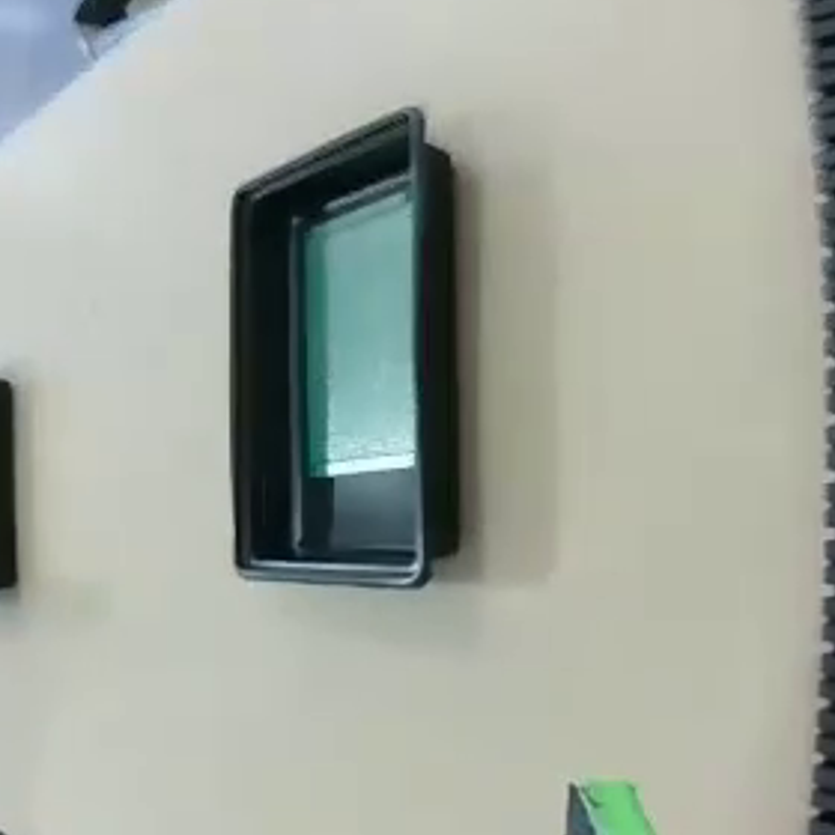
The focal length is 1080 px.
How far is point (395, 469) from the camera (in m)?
0.46
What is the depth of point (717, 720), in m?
0.33
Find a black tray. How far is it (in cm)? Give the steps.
Pixel: (347, 478)
Edge pixels: (345, 138), (345, 583)
Size in pixels = 583 - 138 = 445 px
Real size ≈ 19.2 cm
Distance = focal length × real size / size in pixels = 1080 × 19.2 / 445 = 46.6 cm
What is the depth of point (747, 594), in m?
0.32
